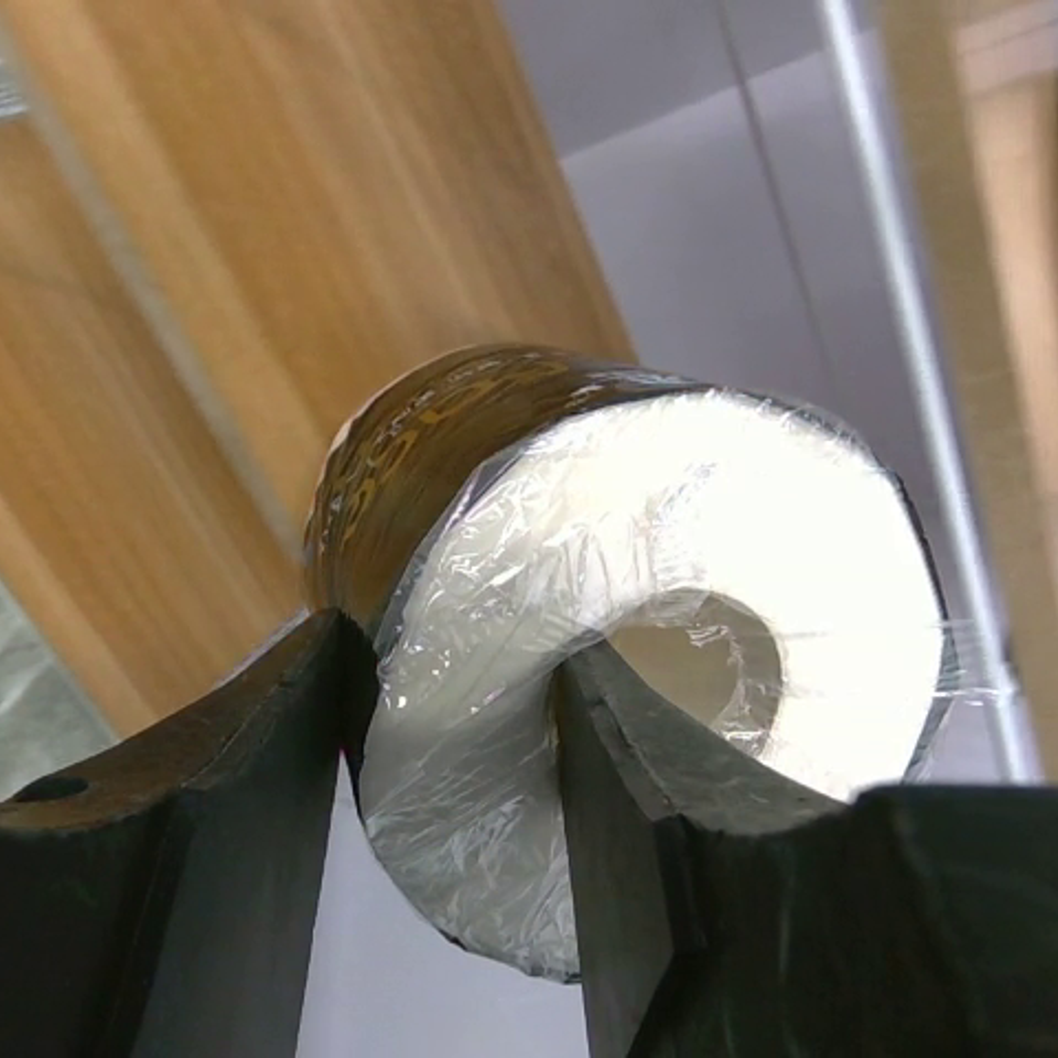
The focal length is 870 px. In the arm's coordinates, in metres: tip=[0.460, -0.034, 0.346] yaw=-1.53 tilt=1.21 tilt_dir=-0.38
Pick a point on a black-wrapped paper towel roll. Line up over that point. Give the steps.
Black-wrapped paper towel roll: pixel (523, 505)
Going straight down, the gripper lands at: (448, 631)
Offset right in the image ≈ -0.018 m (as if seen from straight overhead; perspective puts the point's pixel right of the landing spot)
Offset up in the image ≈ 0.016 m
Image right, in the arm's axes = (cos(yaw), sin(yaw)) = (cos(-1.53), sin(-1.53)) = (0.041, -0.999)
Image up, in the arm's axes = (-sin(yaw), cos(yaw)) = (0.999, 0.041)
Move = offset right · image right + offset up · image up = -0.018 · (0.041, -0.999) + 0.016 · (0.999, 0.041) = (0.015, 0.019) m
Goal = tip + move = (0.460, -0.034) + (0.015, 0.019) = (0.475, -0.015) m
Distance to move = √(0.015² + 0.019²) = 0.024 m
Lined up before the move (within 0.02 m)? 0.024 ≥ 0.02, so no
